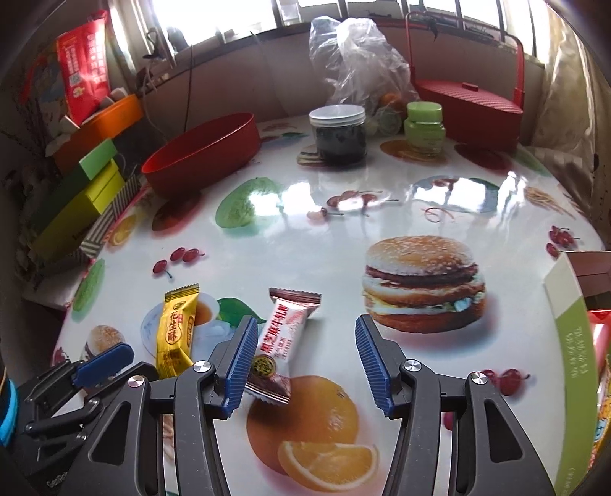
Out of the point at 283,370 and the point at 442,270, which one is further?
the point at 442,270

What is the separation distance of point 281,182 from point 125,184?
375 millimetres

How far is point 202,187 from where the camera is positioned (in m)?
0.302

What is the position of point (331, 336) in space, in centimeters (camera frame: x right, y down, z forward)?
(1.7, 4.8, 14.1)

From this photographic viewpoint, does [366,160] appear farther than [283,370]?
Yes

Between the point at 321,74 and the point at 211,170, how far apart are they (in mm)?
260

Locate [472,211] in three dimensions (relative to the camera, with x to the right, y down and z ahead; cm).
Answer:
(16.1, -4.6, 18.0)

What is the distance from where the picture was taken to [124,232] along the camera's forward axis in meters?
0.291

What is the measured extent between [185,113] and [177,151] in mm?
167

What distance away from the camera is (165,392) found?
63mm

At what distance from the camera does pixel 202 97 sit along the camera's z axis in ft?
1.409

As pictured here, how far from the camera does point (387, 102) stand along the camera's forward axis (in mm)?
282

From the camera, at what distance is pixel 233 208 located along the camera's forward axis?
0.822 ft

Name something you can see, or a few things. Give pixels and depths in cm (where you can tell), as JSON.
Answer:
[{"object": "crumpled plastic bag", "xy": [355, 57]}, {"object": "dark jar", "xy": [338, 134], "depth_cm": 25.1}, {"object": "green jar", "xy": [424, 122], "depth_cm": 23.1}, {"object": "red handled basket", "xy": [470, 99], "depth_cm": 21.9}]

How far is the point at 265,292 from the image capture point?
172 millimetres

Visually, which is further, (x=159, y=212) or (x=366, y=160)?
(x=159, y=212)

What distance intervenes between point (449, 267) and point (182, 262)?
238mm

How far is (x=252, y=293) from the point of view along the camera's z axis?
0.174 meters
